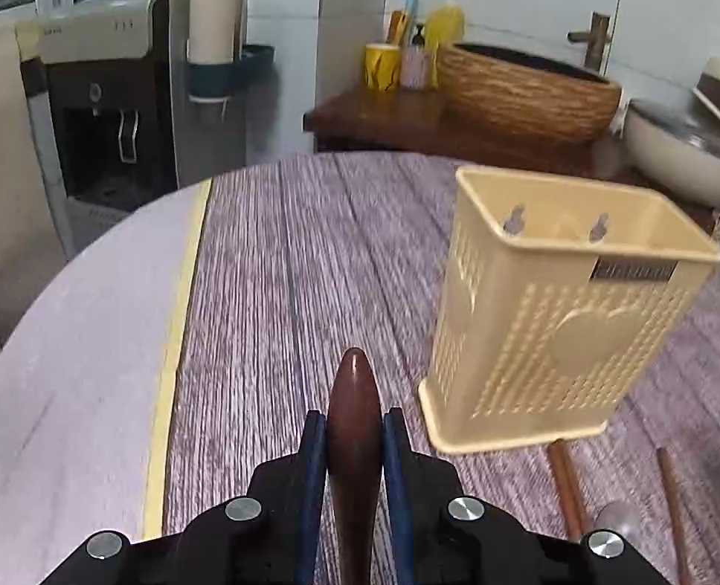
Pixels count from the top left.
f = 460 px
### Between the round table near (280, 270) and the spot at (627, 422), which is nearer the lens? Not visible? Then just say "unknown".
spot at (627, 422)

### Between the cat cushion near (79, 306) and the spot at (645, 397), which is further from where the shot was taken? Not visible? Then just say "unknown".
unknown

### Point to a woven bowl. Not visible? Then just say "unknown".
(526, 91)

### The spoon near (611, 515) — depth in inches? No need to be exact. Number only. Not visible? Then just say "unknown".
8

### What distance separates the spot at (137, 351) from the camera in inches? No need to be exact. Number only.
12

### Range to the spot at (590, 438) in inches? No need to be exact. Number only.
11

